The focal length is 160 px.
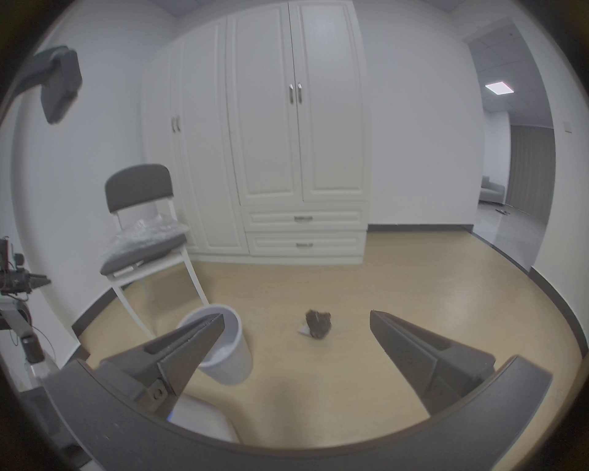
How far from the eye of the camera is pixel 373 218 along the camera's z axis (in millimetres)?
1481

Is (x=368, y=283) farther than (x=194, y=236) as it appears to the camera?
No

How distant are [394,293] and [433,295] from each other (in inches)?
9.69

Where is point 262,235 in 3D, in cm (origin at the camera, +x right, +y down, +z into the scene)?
(-21.4, -0.3, 104.9)

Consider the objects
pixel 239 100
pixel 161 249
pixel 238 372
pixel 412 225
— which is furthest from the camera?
pixel 412 225

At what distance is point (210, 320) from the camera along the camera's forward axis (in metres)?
0.078

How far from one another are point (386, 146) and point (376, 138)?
0.396 feet

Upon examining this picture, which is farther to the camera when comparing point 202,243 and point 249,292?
point 202,243

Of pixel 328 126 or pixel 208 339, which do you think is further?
pixel 328 126

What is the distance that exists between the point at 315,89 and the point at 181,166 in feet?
3.151

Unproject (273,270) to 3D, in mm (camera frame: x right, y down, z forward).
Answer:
(-144, 237, 1085)

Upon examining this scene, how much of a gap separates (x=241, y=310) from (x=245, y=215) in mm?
573

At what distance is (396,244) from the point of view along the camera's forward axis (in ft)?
4.188

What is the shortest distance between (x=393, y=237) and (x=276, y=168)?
125.5 centimetres

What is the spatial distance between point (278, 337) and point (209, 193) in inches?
36.94

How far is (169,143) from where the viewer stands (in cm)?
82.4

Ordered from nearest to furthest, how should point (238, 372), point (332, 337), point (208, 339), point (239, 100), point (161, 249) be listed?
point (208, 339) → point (238, 372) → point (161, 249) → point (332, 337) → point (239, 100)

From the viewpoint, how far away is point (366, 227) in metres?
0.936

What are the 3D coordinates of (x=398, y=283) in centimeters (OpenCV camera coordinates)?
(62.9, 28.8, 84.3)

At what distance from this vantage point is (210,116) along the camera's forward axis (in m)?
0.745

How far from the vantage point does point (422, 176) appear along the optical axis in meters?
1.226

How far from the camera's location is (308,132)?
758 mm

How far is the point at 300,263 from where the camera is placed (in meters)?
1.116
